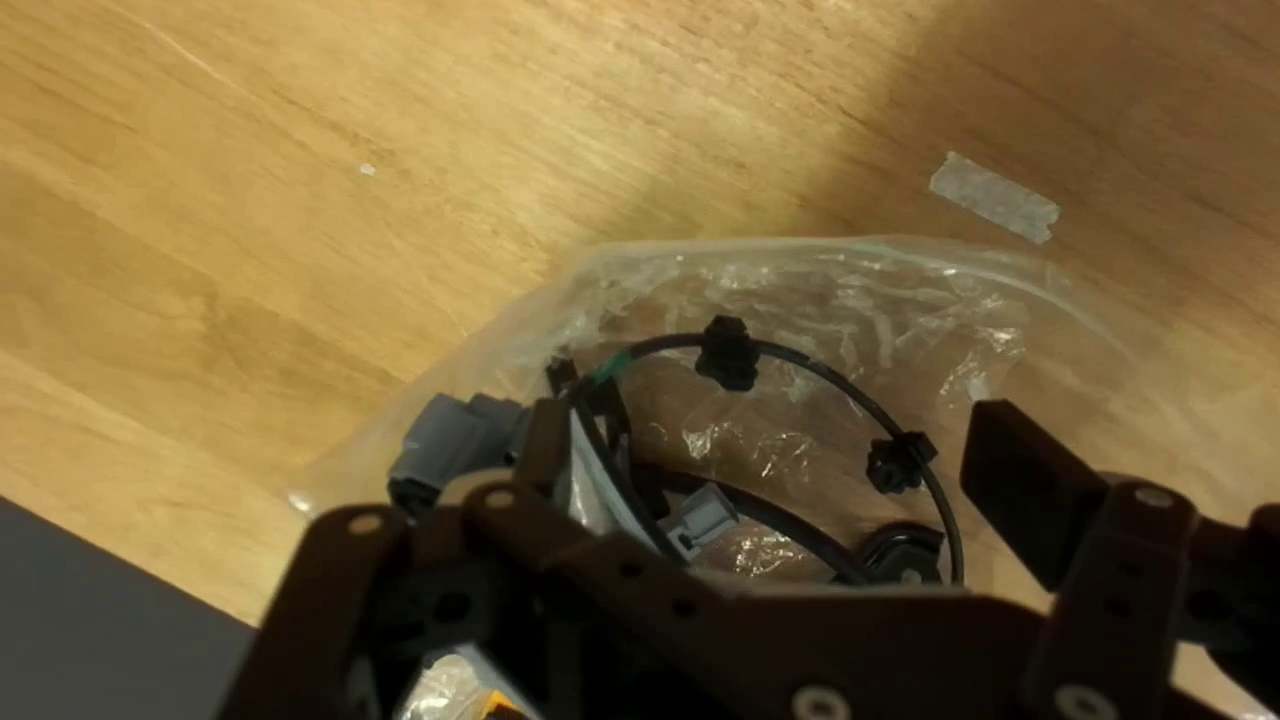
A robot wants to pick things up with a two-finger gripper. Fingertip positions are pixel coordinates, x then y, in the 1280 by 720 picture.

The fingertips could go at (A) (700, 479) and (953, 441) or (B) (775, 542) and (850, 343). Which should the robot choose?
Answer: B

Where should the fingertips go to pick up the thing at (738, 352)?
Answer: [[809, 564], [842, 340]]

